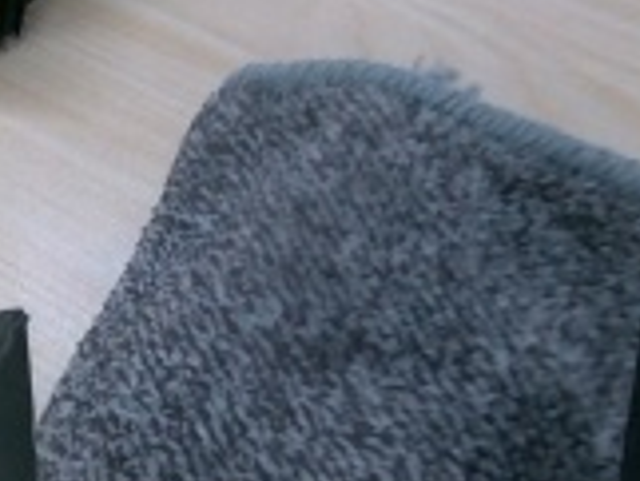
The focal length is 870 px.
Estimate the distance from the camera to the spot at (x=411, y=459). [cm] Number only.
11.5
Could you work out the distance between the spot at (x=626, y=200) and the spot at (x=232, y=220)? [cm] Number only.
6.5
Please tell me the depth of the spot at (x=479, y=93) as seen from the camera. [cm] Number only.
18.7
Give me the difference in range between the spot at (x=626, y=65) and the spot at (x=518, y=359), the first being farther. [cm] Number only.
6.3
